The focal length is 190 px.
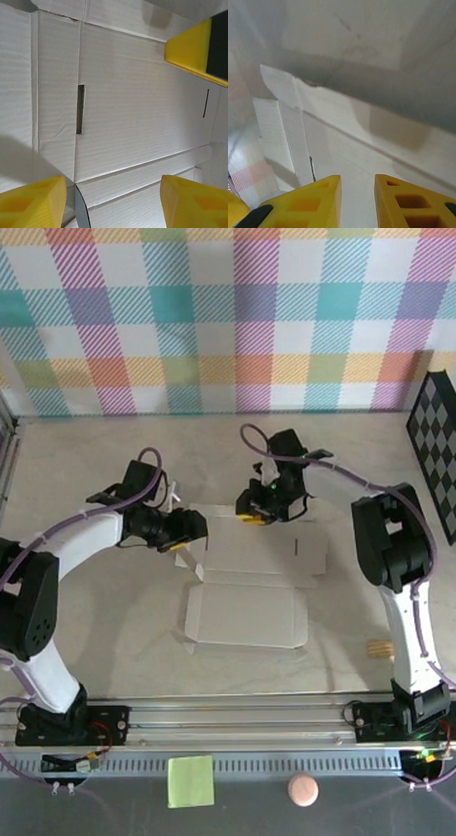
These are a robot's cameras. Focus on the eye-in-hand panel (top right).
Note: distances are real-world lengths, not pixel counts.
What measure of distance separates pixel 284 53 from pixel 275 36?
0.016m

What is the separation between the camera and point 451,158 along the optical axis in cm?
8.0

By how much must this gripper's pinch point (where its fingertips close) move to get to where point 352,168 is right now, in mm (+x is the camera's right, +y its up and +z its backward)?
(0, -5, -46)

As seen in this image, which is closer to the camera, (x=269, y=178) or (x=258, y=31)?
(x=258, y=31)

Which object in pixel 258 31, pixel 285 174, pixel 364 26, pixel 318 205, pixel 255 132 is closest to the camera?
pixel 318 205

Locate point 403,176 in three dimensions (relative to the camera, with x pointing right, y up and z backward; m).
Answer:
(0.035, -0.036, -0.104)

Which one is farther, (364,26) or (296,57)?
(296,57)

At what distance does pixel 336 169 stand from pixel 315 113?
49 mm

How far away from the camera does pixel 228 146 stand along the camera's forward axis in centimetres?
44.9

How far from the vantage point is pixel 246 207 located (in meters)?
0.177

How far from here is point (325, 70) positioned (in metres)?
0.126

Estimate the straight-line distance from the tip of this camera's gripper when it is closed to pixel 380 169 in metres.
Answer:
0.029

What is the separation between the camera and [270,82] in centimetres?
16.7

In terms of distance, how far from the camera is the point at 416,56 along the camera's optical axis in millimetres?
80

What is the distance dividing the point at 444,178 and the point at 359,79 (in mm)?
68

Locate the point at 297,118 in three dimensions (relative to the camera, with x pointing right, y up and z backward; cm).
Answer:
(-3.9, -0.4, -16.9)

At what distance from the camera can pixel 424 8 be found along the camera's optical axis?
71mm

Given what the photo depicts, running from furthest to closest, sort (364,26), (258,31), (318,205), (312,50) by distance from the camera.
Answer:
(258,31) > (312,50) > (364,26) > (318,205)

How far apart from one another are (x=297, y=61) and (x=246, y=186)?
419 millimetres

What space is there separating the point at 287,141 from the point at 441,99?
0.540ft

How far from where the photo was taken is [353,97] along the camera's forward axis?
0.358 feet

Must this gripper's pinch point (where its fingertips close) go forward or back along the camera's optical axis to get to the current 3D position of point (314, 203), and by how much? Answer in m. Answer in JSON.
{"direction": "back", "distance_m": 0.020}

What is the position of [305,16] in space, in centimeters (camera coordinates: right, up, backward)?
(-2.4, 6.3, -12.3)

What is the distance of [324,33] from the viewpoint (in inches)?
4.53

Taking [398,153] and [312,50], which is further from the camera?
[312,50]

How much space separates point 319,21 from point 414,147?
0.092 m

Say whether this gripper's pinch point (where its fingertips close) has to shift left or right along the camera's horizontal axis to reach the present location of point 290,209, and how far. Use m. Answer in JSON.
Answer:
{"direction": "left", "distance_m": 0.026}
